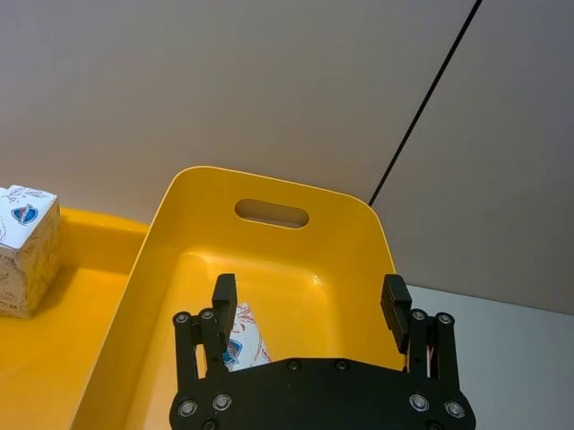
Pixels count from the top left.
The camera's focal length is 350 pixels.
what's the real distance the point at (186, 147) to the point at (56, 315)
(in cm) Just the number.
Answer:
19.2
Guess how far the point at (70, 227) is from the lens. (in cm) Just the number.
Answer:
31.4
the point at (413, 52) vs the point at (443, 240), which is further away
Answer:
point at (443, 240)
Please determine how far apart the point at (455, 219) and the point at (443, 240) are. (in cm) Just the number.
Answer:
3.5
